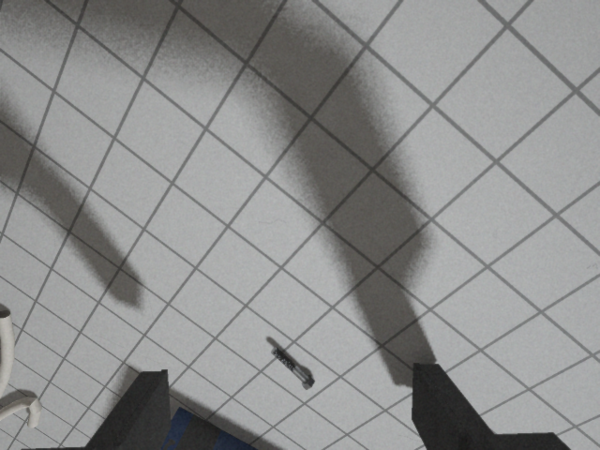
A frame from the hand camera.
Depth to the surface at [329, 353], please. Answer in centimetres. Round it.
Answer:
Around 13 cm.
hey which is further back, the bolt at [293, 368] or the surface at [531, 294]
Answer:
The bolt at [293, 368].
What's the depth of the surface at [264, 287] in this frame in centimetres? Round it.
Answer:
Around 13 cm.
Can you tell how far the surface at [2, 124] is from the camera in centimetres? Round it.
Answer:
Around 12 cm.
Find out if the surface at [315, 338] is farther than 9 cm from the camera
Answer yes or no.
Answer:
Yes.
